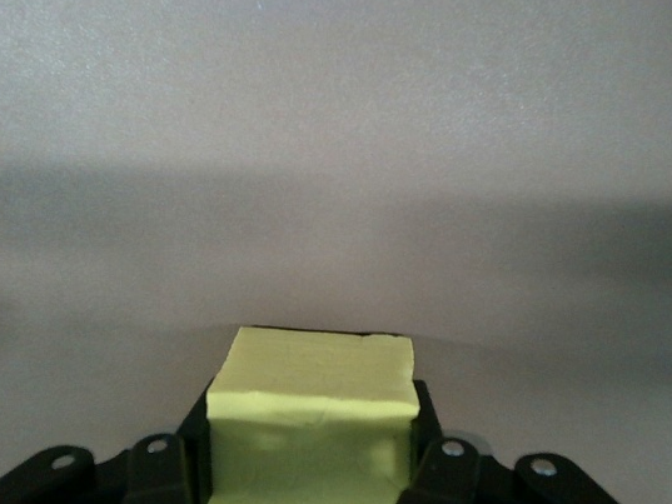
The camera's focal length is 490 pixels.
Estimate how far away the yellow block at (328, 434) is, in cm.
13.2
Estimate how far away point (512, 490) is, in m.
0.107
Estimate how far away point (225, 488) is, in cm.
13.0
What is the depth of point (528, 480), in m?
0.103
